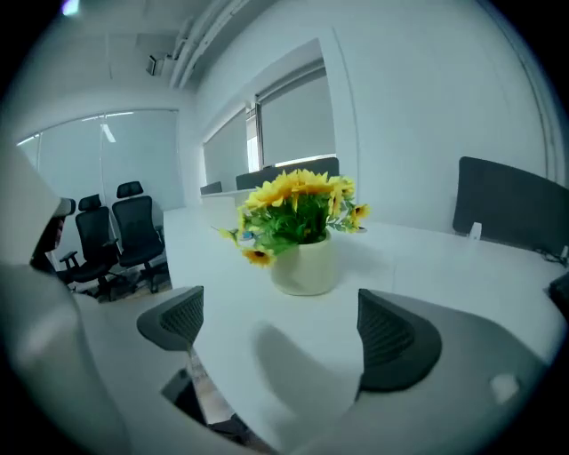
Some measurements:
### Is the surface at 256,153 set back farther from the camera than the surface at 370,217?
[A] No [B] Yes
B

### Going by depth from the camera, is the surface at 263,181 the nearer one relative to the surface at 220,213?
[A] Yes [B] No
B

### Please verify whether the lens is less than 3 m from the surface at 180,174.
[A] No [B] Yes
B

